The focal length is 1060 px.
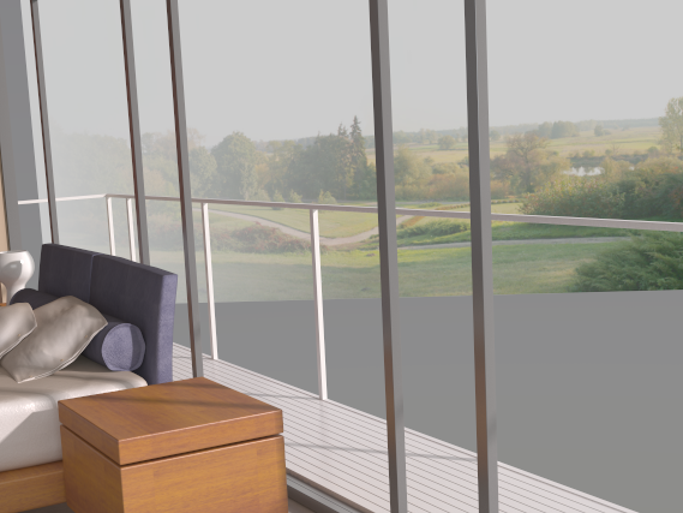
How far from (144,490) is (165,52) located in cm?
2224

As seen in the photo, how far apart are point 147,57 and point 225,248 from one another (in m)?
4.76

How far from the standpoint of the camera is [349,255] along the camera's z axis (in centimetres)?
2445

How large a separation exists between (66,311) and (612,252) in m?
20.6

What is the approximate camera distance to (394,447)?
352 cm

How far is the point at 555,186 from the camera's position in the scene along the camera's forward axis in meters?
23.7

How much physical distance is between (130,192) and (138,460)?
2236cm

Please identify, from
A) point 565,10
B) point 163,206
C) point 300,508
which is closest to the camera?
point 300,508

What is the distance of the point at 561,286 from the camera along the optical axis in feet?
78.4

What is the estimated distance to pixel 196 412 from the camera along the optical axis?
3.40 m

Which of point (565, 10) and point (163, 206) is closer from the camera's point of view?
point (565, 10)

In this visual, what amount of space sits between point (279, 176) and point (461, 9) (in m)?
5.36

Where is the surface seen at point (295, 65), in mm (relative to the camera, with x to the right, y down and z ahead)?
(-1040, -4269, 24103)

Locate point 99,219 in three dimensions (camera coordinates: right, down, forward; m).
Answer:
(-5.80, -0.90, 25.17)

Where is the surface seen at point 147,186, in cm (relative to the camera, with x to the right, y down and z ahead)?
(-458, -165, 2490)

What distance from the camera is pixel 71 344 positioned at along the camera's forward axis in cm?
410

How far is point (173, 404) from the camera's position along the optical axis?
352 centimetres

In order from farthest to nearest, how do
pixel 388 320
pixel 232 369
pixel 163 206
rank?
pixel 163 206
pixel 232 369
pixel 388 320

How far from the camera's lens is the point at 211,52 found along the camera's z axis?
2432cm

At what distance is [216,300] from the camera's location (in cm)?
2501

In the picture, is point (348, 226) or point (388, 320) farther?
point (348, 226)

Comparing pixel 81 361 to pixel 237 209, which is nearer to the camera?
pixel 81 361

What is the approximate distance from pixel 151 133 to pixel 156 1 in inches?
117
